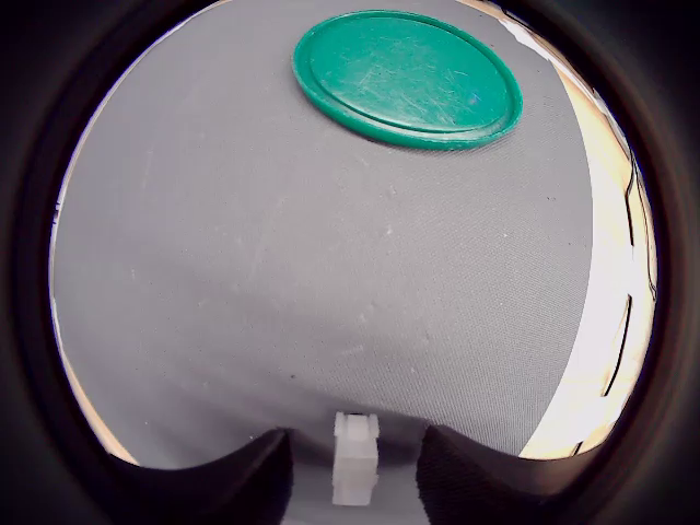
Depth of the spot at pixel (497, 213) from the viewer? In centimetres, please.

8.1

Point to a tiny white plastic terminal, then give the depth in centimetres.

(357, 457), 5.8 cm

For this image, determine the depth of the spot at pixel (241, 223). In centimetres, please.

8.1

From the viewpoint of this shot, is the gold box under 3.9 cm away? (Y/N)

No gold box in view.

